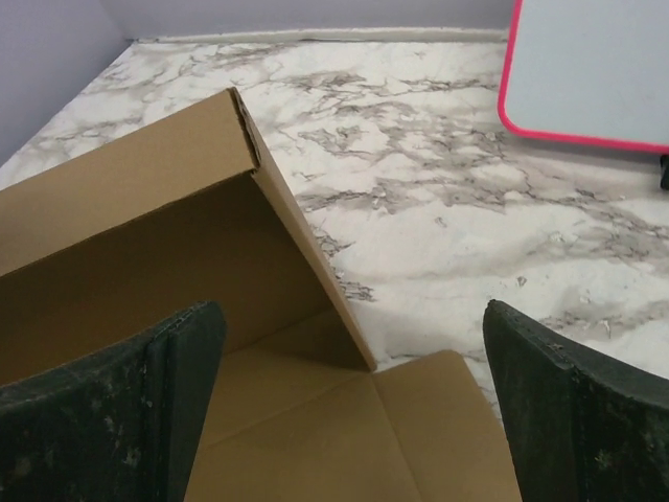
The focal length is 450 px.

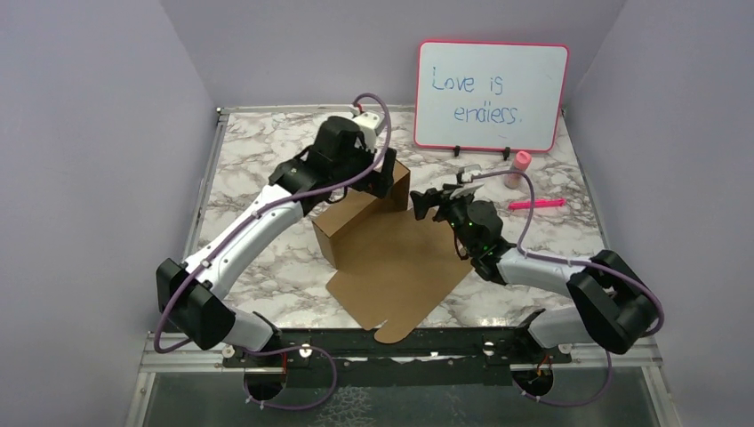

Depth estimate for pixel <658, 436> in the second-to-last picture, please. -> approximately 2.2in
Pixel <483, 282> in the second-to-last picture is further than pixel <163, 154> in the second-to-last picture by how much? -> approximately 5.1in
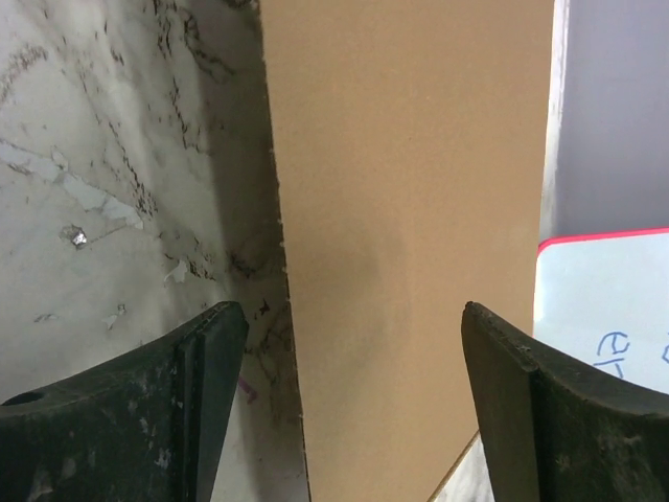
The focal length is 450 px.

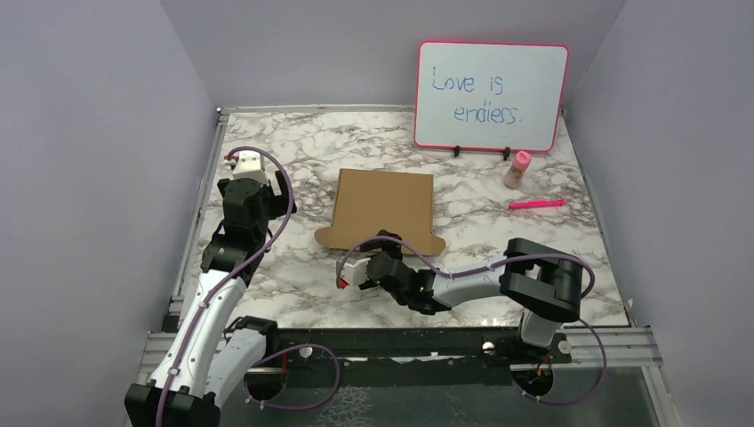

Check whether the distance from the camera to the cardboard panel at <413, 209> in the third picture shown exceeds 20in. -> no
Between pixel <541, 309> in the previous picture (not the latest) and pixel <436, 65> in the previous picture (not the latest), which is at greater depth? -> pixel <541, 309> in the previous picture (not the latest)
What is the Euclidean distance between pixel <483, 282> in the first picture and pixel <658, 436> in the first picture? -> approximately 10.3in
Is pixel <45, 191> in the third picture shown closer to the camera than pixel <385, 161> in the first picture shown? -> yes
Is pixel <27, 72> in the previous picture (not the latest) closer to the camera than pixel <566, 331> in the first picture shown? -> yes
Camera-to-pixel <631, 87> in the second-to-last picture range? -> approximately 20.0in
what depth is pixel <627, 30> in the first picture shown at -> approximately 11.8in
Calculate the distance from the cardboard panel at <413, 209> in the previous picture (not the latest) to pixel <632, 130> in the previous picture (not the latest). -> approximately 19.5in
